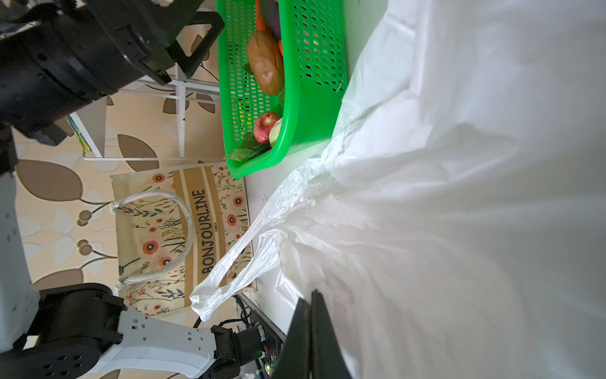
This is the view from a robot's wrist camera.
depth of the spot at pixel column 232, row 46 (centimeters) = 38
depth of the spot at pixel column 252, row 203 (centimeters) = 58
depth of the spot at pixel column 236, row 236 (centimeters) = 59
depth of the spot at pixel column 63, row 259 (centimeters) = 58
depth of the spot at pixel column 323, row 47 (centimeters) = 21
depth of the spot at pixel column 285, row 106 (centimeters) = 17
the spot at pixel column 94, row 324 depth (centimeters) = 28
